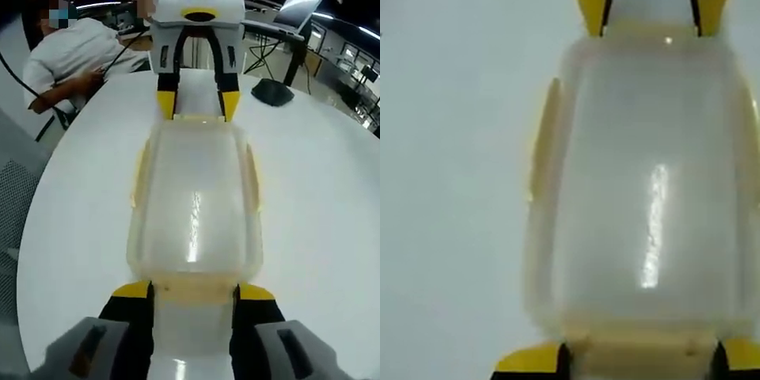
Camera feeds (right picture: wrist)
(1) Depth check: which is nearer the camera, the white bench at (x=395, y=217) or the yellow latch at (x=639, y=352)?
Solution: the yellow latch
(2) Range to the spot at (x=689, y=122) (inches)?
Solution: 5.9 in
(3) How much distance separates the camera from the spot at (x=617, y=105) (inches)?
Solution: 6.5 in
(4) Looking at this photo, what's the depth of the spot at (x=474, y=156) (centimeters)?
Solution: 17.9 cm
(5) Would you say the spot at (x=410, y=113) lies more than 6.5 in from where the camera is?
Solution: yes
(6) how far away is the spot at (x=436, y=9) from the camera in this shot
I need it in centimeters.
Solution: 29.6 cm
